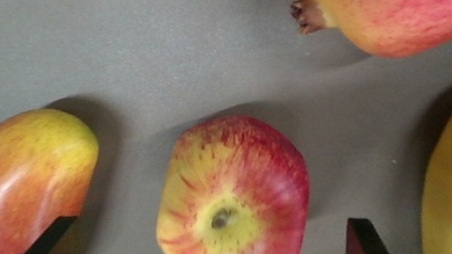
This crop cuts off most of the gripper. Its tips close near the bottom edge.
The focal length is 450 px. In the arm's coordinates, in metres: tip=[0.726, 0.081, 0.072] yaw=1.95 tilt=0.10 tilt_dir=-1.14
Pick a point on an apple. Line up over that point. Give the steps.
Apple: at (232, 217)
Where the gripper would land: (219, 224)
Gap right in the image ~ 0.005 m
Gap up in the image ~ 0.001 m
Image right, in the arm's axes = (cos(yaw), sin(yaw)) = (cos(1.95), sin(1.95)) = (-0.370, 0.929)
Image up, in the arm's axes = (-sin(yaw), cos(yaw)) = (-0.929, -0.370)
Move = gap right * image right + gap up * image up = 0.005 * (-0.370, 0.929) + 0.001 * (-0.929, -0.370) = (-0.003, 0.004) m
Target = tip + move = (0.726, 0.081) + (-0.003, 0.004) = (0.723, 0.085) m
Length of the move = sqrt((-0.003)**2 + 0.004**2) = 0.005 m
Lined up to begin with (within 0.02 m)? 0.005 < 0.02, so yes
